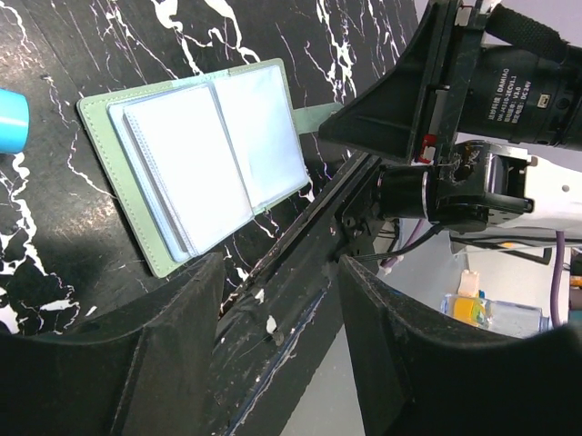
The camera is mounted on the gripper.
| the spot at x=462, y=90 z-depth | 21.0 cm. |
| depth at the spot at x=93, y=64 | 18.2 cm. |
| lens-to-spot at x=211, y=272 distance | 12.0 cm. |
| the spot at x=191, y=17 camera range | 22.6 cm. |
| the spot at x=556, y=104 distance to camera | 20.4 cm. |
